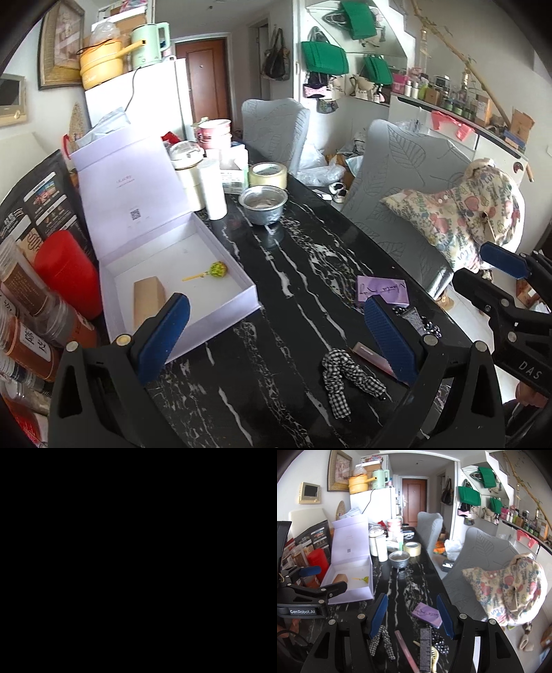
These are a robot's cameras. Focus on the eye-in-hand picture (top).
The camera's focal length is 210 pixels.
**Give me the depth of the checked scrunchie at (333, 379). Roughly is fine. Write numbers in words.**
eight inches

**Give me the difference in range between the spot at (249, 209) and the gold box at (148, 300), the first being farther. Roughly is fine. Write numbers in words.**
six inches

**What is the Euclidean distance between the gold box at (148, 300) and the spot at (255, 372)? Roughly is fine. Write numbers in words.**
seven inches

